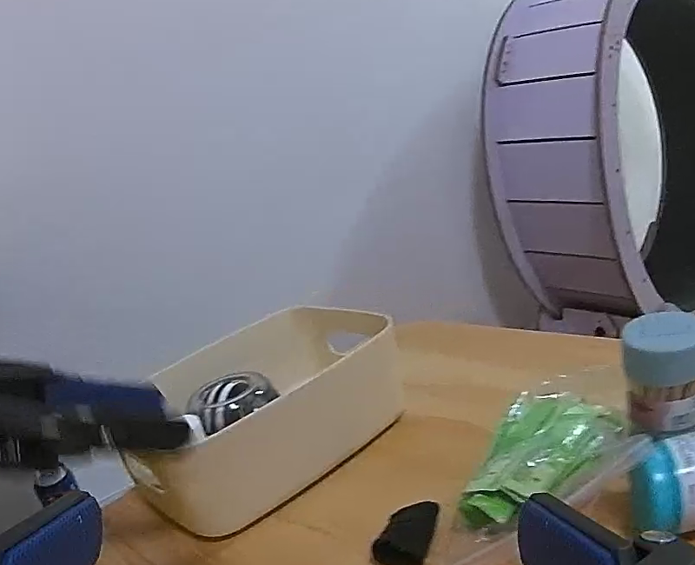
In camera coordinates, the surface at [39, 449] has a depth of 21 centimetres.
Along the camera's viewing axis, the surface at [279, 282] is 112 centimetres out.
The vector from the surface at [102, 84] to the surface at [279, 282] has a length of 45 centimetres.
